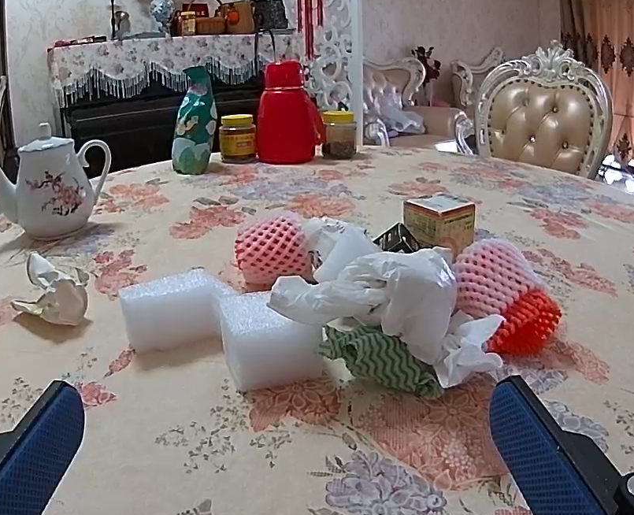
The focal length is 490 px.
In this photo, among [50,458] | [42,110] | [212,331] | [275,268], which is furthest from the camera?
[42,110]

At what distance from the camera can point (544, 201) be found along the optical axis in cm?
82.8

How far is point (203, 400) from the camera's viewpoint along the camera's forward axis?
0.331 meters

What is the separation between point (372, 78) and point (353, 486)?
3.726m

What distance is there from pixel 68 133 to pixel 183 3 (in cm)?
118.0

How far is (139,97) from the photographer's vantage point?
2.475 m

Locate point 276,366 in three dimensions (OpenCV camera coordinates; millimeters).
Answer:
(-28, 78, 339)

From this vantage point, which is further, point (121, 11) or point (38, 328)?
point (121, 11)

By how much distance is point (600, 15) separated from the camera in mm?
4524

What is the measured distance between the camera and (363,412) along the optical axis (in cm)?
32.1

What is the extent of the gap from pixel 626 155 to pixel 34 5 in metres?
5.922

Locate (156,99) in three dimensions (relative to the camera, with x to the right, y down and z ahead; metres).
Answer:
(-0.902, -0.894, 2.539)

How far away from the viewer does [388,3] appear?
12.302 ft

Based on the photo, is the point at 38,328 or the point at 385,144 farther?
the point at 385,144

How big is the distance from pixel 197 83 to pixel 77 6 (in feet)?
6.789

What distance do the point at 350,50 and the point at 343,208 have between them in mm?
2198

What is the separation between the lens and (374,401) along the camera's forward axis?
33.3 cm

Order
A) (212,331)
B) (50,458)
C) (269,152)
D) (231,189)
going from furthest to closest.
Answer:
(269,152) → (231,189) → (212,331) → (50,458)

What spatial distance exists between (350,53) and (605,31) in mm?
4029

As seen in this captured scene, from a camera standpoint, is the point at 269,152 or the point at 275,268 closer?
the point at 275,268

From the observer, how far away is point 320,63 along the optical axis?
2871 mm

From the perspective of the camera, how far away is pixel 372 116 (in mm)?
3387

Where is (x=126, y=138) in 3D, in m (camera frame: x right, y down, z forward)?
(-0.997, -0.623, 2.361)
